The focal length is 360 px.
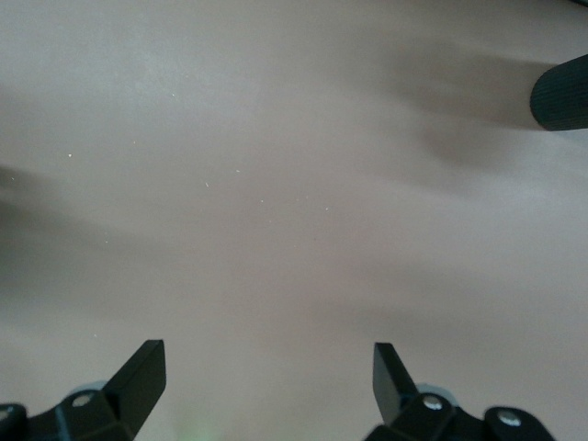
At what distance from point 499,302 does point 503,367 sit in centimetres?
12.0

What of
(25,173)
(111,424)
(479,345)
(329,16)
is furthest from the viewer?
(479,345)

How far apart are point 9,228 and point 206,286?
1.090 ft

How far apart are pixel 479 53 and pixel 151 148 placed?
1.680 feet

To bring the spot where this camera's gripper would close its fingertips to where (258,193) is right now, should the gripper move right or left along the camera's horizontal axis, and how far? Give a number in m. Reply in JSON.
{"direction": "left", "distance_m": 0.048}

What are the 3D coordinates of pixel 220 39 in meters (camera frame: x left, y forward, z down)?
(0.111, 0.518, -0.267)

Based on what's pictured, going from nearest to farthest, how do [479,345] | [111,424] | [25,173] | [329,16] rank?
[111,424] → [329,16] → [25,173] → [479,345]

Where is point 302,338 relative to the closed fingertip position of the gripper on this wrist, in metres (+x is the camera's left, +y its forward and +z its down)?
(-0.022, 0.442, 0.139)

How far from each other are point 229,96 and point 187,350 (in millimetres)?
427

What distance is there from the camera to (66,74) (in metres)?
0.529

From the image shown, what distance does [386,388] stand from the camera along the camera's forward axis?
5.05 inches

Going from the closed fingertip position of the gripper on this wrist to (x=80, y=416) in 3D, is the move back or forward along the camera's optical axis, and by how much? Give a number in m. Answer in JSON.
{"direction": "back", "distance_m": 0.065}

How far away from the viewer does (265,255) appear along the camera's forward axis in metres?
0.579

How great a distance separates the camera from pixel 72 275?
58.8 cm

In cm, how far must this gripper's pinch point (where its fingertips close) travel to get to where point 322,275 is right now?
42.4

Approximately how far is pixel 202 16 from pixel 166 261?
1.242 feet

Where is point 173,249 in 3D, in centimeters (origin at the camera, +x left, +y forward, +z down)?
(20.0, 57.8, 4.5)

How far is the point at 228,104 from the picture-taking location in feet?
1.755

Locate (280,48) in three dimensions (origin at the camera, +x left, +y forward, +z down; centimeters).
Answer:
(2.3, 52.0, -25.5)

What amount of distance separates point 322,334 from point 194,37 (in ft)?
1.670

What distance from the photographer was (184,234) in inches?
22.58

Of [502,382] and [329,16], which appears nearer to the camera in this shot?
[329,16]

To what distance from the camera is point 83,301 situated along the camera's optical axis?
0.597m

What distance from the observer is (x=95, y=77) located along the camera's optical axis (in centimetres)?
52.9

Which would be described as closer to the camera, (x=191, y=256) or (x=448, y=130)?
(x=448, y=130)

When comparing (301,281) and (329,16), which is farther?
(301,281)

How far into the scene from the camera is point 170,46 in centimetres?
52.1
